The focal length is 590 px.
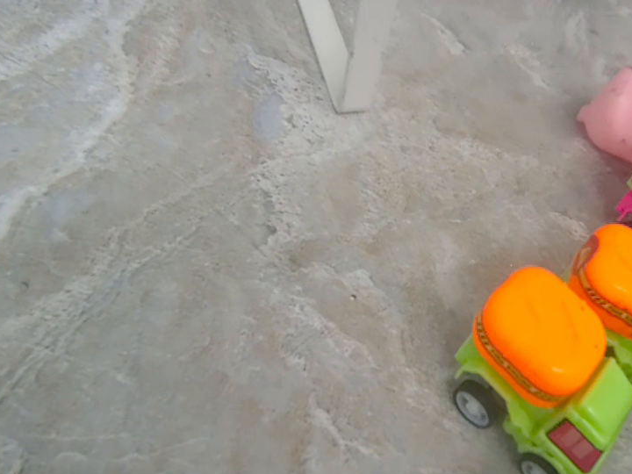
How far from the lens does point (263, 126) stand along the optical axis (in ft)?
0.661

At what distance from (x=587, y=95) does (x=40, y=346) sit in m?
0.214

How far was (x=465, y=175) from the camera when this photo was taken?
20.3 centimetres

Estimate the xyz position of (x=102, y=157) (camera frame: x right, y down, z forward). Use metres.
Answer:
(-0.059, -0.021, 0.187)

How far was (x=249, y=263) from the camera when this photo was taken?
17.3cm

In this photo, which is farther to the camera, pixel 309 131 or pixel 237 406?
pixel 309 131

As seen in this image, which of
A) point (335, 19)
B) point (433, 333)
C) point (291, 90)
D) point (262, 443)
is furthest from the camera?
point (335, 19)

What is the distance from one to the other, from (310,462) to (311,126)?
0.341 ft

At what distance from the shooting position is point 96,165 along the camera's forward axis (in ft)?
0.607

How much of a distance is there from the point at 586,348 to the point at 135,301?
11.4 cm

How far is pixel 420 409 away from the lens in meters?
0.155

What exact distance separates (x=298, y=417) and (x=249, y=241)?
51 millimetres

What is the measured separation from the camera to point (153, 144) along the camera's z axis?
192mm

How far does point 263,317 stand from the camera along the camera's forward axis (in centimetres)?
16.5

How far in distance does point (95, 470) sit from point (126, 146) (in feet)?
0.289

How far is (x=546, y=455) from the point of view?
0.138 meters

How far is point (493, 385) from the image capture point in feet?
0.470

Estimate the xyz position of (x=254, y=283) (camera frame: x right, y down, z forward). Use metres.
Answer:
(-0.015, 0.012, 0.170)

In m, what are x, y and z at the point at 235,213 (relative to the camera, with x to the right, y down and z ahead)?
(-0.022, -0.006, 0.182)

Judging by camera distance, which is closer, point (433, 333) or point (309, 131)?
point (433, 333)

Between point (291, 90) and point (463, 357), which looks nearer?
point (463, 357)

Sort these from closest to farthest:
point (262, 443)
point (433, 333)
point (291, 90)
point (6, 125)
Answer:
point (262, 443), point (433, 333), point (6, 125), point (291, 90)

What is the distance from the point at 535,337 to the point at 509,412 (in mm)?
25
